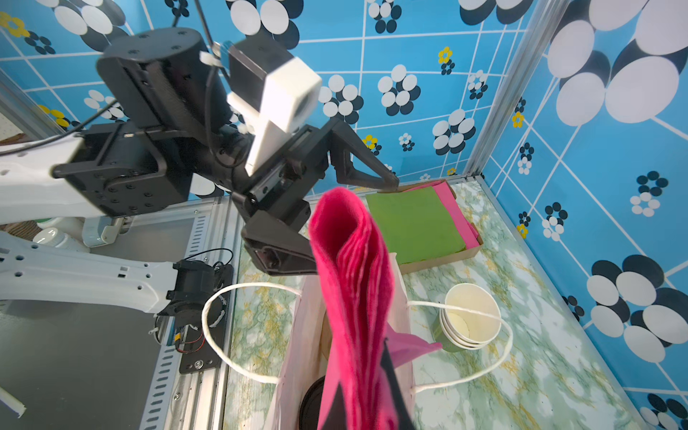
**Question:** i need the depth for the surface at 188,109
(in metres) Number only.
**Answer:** 0.19

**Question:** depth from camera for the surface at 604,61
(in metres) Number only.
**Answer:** 0.43

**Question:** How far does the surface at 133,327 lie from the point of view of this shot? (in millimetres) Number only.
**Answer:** 482

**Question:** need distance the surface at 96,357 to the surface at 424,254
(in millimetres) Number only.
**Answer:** 674

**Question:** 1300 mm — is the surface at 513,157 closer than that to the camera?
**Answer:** yes

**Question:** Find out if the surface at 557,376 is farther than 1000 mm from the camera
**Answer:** no

